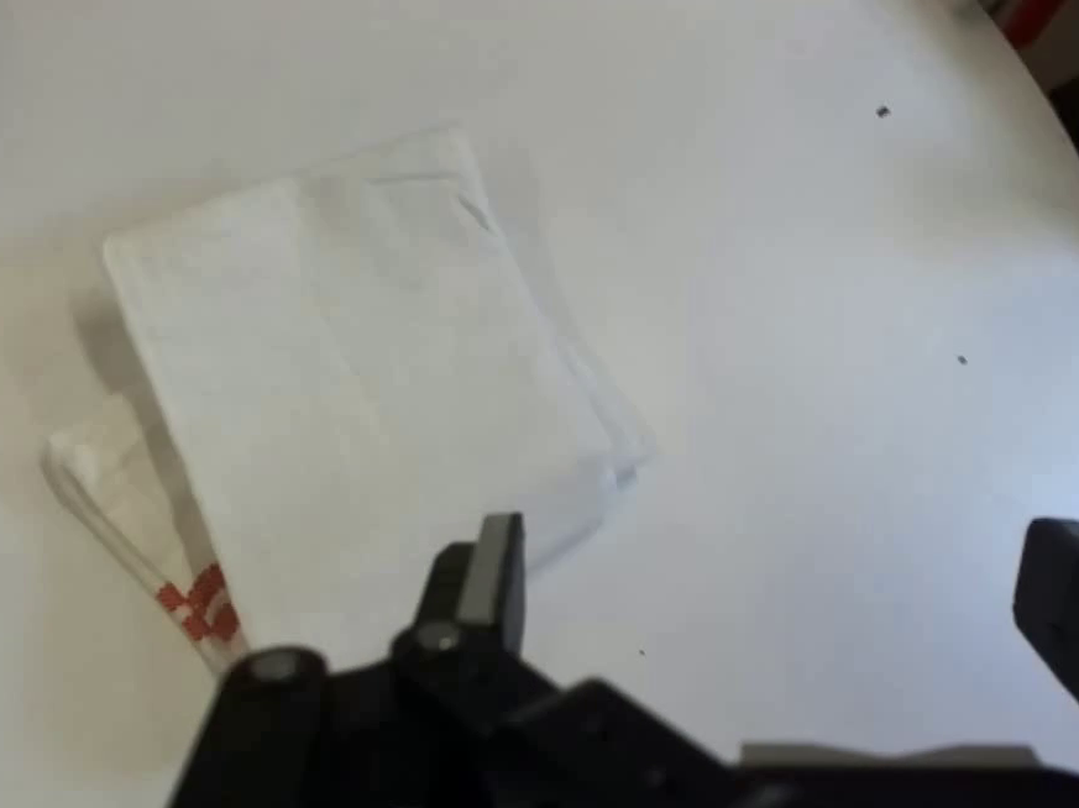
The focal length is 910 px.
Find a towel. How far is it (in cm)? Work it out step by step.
Pixel: (375, 357)
Endpoints: (188, 468), (568, 316)
Apparent span = sqrt((568 - 188)^2 + (468 - 316)^2) = 409 px
Actual span: about 16.4 cm
Depth = focal length * actual span / apparent span = 910 * 16.4 / 409 = 36.5 cm
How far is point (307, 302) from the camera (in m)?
0.38
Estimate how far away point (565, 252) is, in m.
0.41
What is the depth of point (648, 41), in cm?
46.6
